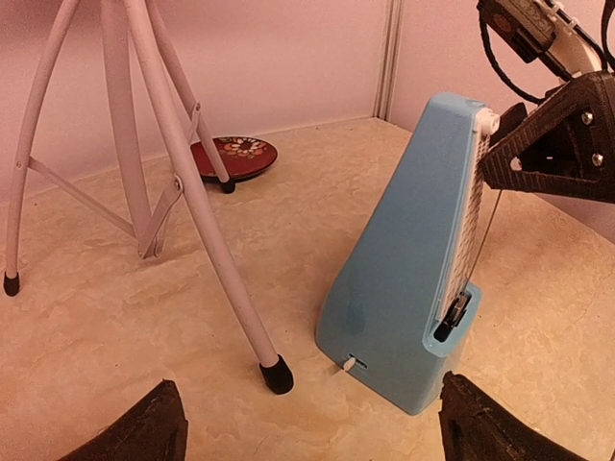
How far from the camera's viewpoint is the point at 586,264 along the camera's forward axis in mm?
365

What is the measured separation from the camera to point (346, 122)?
746 millimetres

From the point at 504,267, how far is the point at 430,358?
231 mm

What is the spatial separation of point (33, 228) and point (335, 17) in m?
0.677

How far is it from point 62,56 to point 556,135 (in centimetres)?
59.5

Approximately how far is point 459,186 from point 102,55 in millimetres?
533

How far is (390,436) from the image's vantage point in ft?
0.651

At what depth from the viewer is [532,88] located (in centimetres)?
51.9

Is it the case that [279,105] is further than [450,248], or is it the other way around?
[279,105]

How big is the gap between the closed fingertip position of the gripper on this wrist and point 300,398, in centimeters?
14.6

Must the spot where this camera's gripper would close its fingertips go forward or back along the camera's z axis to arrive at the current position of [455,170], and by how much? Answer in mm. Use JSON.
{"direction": "forward", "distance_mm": 56}

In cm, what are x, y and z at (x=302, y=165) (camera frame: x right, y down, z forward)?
(-1.0, -10.4, 53.2)

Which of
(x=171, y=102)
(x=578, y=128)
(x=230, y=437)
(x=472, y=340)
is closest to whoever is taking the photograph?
(x=578, y=128)

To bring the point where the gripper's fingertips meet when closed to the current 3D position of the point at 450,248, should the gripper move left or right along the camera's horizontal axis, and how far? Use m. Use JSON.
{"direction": "right", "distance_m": 0.072}

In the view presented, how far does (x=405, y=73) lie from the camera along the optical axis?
75.5cm

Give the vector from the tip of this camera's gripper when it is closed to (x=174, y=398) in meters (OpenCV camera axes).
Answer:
(-0.042, 0.000, -0.005)

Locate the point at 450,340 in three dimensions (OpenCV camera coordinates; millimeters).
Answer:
(89, 69, 193)

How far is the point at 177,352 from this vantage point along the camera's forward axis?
0.797 feet

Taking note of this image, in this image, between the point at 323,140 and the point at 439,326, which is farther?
the point at 323,140

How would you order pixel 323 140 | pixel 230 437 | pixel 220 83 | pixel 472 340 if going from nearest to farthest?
1. pixel 230 437
2. pixel 472 340
3. pixel 220 83
4. pixel 323 140

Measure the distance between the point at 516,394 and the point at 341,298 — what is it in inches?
6.81

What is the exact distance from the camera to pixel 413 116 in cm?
78.4

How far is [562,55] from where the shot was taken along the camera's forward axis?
0.153 meters

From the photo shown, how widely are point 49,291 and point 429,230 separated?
350mm

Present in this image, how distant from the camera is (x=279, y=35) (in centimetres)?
57.5

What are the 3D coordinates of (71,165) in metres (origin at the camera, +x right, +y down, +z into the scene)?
(-0.397, -0.110, 0.467)
